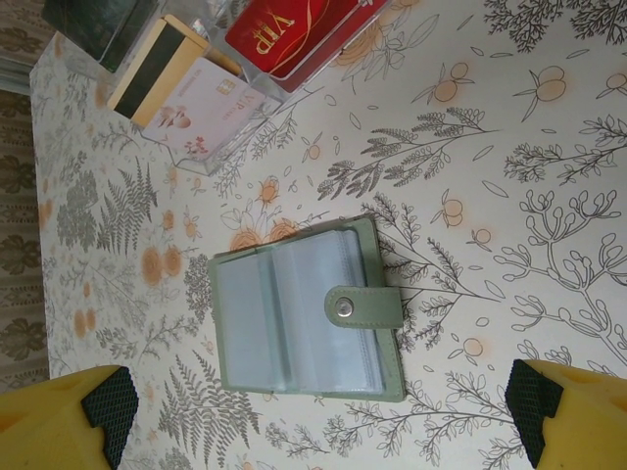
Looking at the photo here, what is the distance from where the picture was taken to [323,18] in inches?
8.58

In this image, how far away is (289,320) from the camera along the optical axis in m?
0.248

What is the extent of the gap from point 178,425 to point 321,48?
0.346m

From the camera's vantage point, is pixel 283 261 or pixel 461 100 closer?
pixel 461 100

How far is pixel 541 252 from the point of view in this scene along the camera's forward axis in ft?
0.552

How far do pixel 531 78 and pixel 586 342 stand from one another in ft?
0.383

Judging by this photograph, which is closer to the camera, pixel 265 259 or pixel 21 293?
pixel 265 259

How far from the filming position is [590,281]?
157 millimetres

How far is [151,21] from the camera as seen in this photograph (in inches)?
9.58

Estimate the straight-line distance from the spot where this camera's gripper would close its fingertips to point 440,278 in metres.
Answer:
0.123

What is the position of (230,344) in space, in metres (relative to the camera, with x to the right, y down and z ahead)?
(-0.065, 0.083, 0.291)

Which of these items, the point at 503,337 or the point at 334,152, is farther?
the point at 334,152

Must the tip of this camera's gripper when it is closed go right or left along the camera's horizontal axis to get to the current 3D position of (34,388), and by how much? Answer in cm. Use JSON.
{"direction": "left", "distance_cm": 5.8}

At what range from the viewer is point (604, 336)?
154 mm

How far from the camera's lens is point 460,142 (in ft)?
0.624

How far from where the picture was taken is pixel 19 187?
2.181 ft

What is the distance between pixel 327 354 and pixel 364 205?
0.092m

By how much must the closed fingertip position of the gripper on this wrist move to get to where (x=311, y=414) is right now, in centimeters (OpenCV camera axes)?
(-0.5, 8.4, 16.0)

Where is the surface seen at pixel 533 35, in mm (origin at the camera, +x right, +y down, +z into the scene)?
(97, -89, 169)

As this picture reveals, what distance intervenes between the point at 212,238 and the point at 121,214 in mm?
172

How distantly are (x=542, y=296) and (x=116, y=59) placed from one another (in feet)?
0.995

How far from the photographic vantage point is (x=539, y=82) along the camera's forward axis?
0.168m

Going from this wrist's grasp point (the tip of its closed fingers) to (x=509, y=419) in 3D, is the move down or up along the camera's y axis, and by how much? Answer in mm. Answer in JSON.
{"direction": "down", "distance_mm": 51}

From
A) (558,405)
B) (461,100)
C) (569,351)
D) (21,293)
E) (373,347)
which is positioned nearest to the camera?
(558,405)

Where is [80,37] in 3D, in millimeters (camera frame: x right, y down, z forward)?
(-164, -137, 263)

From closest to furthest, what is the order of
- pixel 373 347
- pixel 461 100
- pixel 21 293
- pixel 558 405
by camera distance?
1. pixel 558 405
2. pixel 461 100
3. pixel 373 347
4. pixel 21 293
